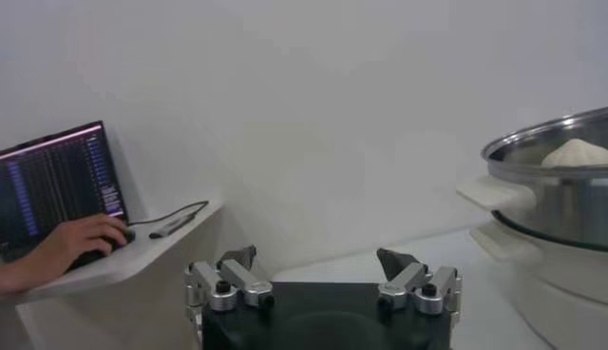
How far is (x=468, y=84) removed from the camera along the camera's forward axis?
2.065 feet

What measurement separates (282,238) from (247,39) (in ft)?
1.484

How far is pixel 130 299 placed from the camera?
83.7 cm

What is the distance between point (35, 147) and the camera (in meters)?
0.757

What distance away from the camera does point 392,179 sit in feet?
2.245

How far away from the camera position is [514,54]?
60.8 cm

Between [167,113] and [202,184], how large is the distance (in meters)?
0.184

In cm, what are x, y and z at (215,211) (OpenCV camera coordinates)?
(-21.9, 8.5, 75.6)

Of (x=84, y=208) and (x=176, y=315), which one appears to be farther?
(x=176, y=315)

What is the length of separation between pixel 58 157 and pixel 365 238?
0.762 m

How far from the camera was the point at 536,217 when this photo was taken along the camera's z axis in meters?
0.300

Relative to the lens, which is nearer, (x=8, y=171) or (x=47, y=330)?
(x=8, y=171)

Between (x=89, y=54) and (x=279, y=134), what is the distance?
1.599ft

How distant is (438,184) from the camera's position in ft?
2.210

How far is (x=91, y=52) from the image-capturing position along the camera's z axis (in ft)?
2.371

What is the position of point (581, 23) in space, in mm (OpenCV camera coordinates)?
(519, -286, 582)

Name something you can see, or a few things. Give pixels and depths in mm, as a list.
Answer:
- laptop (56, 186): 759 mm
